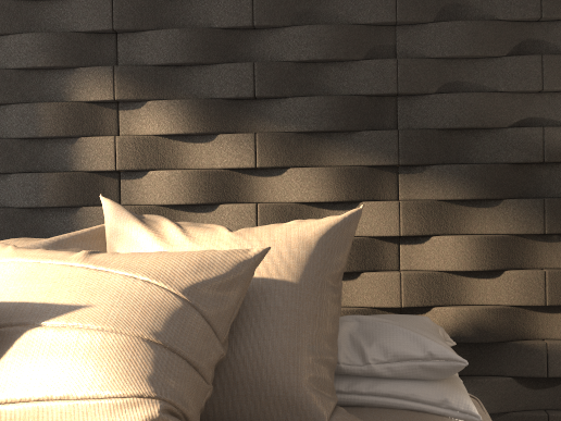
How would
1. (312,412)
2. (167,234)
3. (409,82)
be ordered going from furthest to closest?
(409,82) → (167,234) → (312,412)

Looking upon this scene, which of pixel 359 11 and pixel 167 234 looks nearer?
pixel 167 234

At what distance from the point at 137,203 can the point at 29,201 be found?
31 cm

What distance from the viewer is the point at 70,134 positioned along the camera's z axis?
8.96 feet

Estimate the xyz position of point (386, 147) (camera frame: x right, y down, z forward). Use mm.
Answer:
(296, -176, 2671)

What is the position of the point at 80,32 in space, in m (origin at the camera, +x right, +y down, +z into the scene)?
(-0.57, -0.51, 2.74)

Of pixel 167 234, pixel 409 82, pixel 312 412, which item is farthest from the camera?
pixel 409 82

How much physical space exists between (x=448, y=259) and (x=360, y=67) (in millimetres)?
591

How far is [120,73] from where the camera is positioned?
8.90 feet

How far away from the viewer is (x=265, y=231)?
2.16 metres

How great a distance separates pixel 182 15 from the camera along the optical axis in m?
2.73

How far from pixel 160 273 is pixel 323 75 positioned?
1064 mm

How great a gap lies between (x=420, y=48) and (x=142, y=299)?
127 centimetres

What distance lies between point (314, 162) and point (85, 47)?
2.41ft

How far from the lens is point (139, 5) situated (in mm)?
2717

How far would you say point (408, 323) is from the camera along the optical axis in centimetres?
235

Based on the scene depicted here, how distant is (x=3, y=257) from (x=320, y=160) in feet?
3.42

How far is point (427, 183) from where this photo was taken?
8.82 ft

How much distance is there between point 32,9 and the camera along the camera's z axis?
276 centimetres

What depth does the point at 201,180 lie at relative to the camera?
8.87ft

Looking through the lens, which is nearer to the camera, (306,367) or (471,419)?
(306,367)

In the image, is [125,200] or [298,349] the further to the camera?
[125,200]

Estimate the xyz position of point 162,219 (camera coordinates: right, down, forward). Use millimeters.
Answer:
(-275, 20, 2231)
